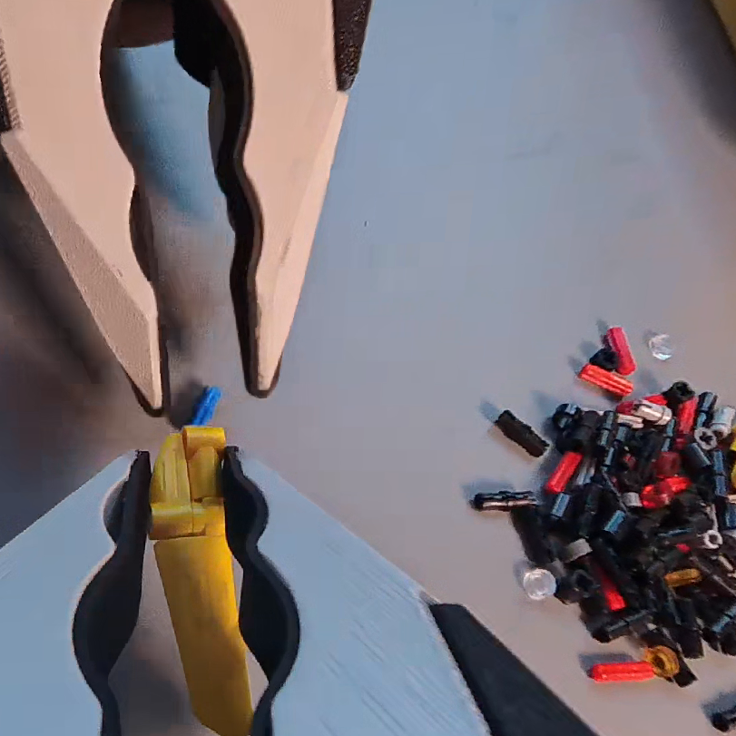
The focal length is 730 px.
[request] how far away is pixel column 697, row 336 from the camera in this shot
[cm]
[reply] 28.4 cm
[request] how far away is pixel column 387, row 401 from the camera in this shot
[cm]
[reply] 21.7 cm
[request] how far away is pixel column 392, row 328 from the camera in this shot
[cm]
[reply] 23.3 cm
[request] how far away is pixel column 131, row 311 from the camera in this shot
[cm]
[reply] 15.6 cm
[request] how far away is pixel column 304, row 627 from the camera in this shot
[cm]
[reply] 8.7 cm
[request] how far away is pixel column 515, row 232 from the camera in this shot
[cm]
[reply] 27.8 cm
